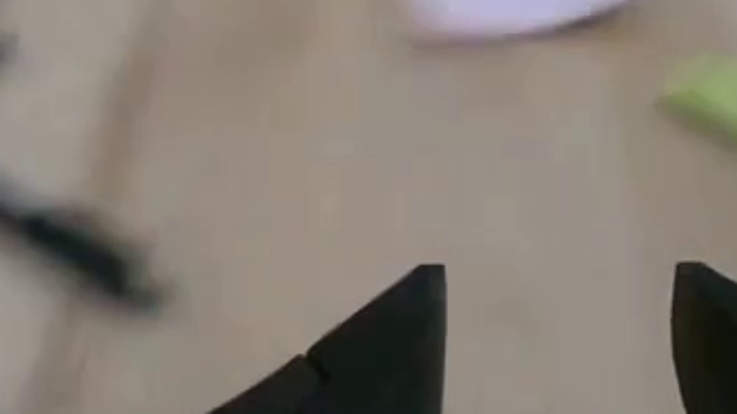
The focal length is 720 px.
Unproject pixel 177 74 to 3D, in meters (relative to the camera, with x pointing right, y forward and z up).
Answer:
(-0.054, 0.218, 0.039)

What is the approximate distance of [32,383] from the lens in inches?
7.10

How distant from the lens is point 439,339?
94 millimetres

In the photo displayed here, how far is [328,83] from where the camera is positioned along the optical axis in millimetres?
215

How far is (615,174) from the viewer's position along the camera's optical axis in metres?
0.20

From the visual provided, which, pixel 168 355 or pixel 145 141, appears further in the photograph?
pixel 145 141

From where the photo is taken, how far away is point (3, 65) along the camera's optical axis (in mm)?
222

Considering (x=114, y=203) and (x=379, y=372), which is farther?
(x=114, y=203)

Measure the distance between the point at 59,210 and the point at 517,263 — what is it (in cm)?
12.0

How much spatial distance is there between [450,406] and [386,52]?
0.11m

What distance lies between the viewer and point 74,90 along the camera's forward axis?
8.54 inches

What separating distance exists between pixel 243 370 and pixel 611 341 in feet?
0.29

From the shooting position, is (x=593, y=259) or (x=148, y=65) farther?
(x=148, y=65)

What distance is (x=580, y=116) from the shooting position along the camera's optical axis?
0.21m

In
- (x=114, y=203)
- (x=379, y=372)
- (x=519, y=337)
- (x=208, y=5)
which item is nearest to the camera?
(x=379, y=372)

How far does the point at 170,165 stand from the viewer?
0.20 metres

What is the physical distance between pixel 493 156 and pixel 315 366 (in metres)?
0.14

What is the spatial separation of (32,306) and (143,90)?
0.215 feet

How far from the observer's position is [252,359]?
0.18 metres

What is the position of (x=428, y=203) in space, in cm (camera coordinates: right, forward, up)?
(1.7, 19.6, 0.1)

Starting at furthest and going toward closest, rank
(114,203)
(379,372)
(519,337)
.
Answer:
1. (114,203)
2. (519,337)
3. (379,372)

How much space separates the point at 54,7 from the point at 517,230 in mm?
155

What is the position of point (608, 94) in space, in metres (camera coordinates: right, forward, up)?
(0.073, 0.210, 0.034)
